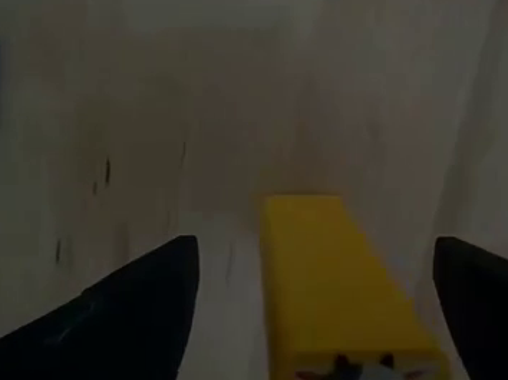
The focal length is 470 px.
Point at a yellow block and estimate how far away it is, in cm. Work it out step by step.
Pixel: (343, 293)
Edge pixels: (266, 317), (412, 308)
Apparent size = sqrt((412 - 266)^2 + (317 - 308)^2) = 146 px
True size ≈ 2.4 cm
Depth = focal length * true size / apparent size = 470 * 2.4 / 146 = 7.7 cm
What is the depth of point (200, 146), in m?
0.133
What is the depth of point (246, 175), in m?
0.135
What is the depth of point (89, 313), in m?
0.067
